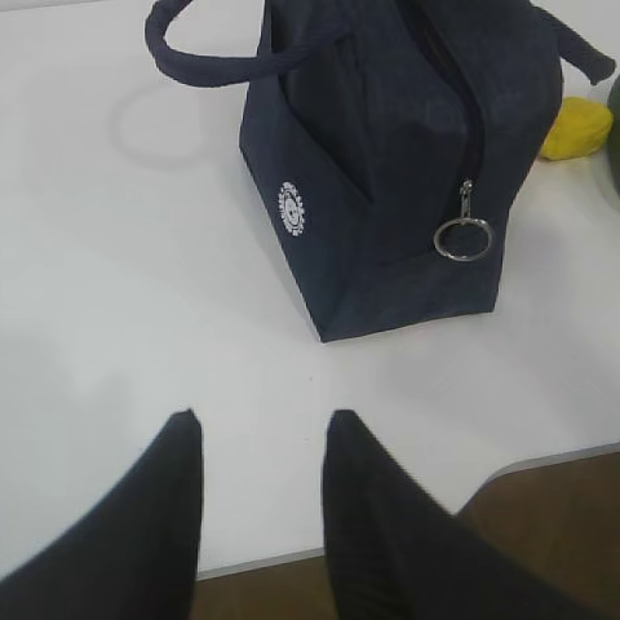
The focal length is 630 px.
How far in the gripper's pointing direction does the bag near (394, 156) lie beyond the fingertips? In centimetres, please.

About 19.6 cm

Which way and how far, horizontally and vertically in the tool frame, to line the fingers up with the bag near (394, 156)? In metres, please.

0.063 m to the right; 0.024 m up

